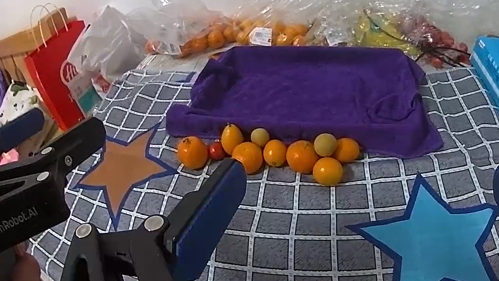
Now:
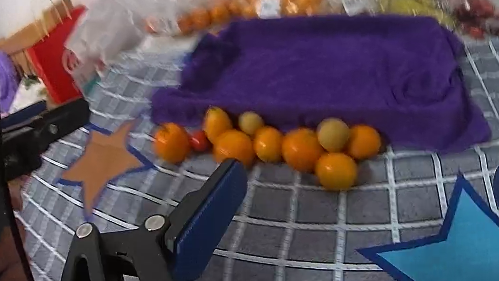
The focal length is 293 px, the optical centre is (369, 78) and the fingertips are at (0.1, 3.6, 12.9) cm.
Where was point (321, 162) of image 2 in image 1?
[317, 165]
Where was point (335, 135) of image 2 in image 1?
[327, 145]
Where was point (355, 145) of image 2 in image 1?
[341, 153]
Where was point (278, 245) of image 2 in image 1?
[287, 225]
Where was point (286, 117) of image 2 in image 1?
[287, 132]
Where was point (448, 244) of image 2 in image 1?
[410, 222]
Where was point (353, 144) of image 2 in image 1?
[339, 152]
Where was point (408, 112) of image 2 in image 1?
[379, 128]
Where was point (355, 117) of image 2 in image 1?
[340, 132]
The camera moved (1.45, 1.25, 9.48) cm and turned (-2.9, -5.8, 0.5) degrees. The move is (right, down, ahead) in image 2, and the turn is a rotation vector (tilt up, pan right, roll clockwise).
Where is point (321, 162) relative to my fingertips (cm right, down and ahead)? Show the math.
Same point in image 1: (317, 165)
Lens distortion: small
Corrected for the turn = (317, 165) rotated by (2.9, 5.8, -0.5) degrees = (348, 148)
Shift in x = 348 - 321 = 27 px
Pixels from centre = 348 - 369 = -21 px
Depth = (focal length * move right - pixels from centre * move ahead) / shift = (293 * 1.45 - (-21) * 9.48) / 27 = (424.85 - (-199.08)) / 27 = 623.93 / 27 = 23.1 cm
Right of the camera ~ -3.9 cm
Down from the camera ~ 6.8 cm
From the fingertips = (right, down, depth) - fingertips = (-3.9, 6.8, 23.1) - (0.1, 3.6, 12.9) = (-4.0, 3.2, 10.2) cm
Is that point where the fingertips would close? no
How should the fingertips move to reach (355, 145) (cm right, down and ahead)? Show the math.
Same point in image 1: (341, 153)
Lens distortion: small
Corrected for the turn = (341, 153) rotated by (2.9, 5.8, -0.5) degrees = (371, 137)
Shift in x = 371 - 355 = 16 px
Pixels from centre = 371 - 369 = 2 px
Depth = (focal length * move right - pixels from centre * move ahead) / shift = (293 * 1.45 - 2 * 9.48) / 16 = (424.85 - 18.96) / 16 = 405.89 / 16 = 25.4 cm
Right of the camera = (x - centre x) * depth / focal length = (355 - 369) * 25.4 / 293 = -1.2 cm
Down from the camera = (y - centre y) * depth / focal length = (145 - 78) * 25.4 / 293 = 5.8 cm
From the fingertips = (right, down, depth) - fingertips = (-1.2, 5.8, 25.4) - (0.1, 3.6, 12.9) = (-1.3, 2.2, 12.5) cm
Is that point where the fingertips would close? no
